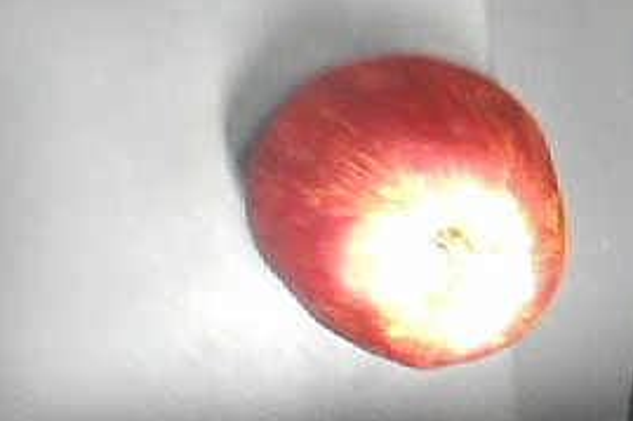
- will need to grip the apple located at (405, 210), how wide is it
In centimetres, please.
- 6.7cm
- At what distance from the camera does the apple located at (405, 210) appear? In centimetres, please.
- 23.9cm
